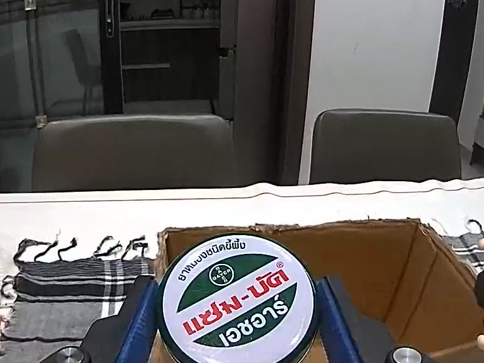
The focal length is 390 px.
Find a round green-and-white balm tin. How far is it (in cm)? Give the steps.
Pixel: (237, 310)
Endpoints: (158, 317), (315, 306)
Size in pixels = √((315 - 158)² + (317 - 306)²) = 157 px
Physical size ≈ 4.5 cm
Depth = focal length × physical size / size in pixels = 390 × 4.5 / 157 = 11.2 cm
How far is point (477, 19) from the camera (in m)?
2.354
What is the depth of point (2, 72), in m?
1.345
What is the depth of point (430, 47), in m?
1.411
